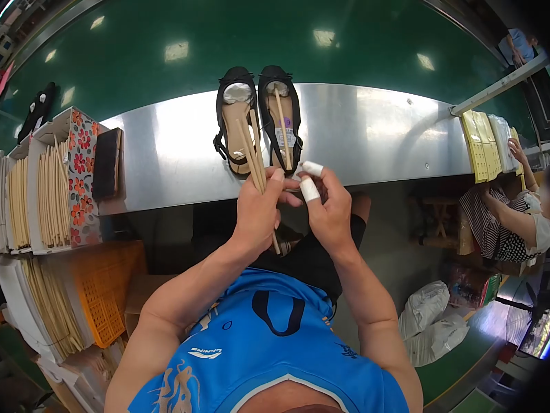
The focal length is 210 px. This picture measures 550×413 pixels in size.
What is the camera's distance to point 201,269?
0.296 m

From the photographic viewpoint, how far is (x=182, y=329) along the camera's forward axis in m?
0.307

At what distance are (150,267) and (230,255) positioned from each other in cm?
114.6

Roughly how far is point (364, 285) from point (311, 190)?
19.1 cm

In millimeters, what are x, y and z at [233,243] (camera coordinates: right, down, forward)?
(-61, 55, 304)

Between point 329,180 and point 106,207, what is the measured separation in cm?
48.6

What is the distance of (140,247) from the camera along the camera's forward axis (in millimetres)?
1060

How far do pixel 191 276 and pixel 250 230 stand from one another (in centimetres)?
12.1

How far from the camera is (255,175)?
330 millimetres

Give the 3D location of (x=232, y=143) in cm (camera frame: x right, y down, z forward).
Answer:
(-7.8, -11.8, 37.9)

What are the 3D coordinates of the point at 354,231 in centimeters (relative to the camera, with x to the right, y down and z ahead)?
(26.1, 8.0, 65.5)

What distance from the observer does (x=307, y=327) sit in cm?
33.6

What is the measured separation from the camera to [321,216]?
1.044ft

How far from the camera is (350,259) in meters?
0.321

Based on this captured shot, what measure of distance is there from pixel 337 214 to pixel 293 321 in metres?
0.204

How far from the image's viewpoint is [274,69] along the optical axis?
385 mm

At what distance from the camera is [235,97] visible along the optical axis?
0.383 m
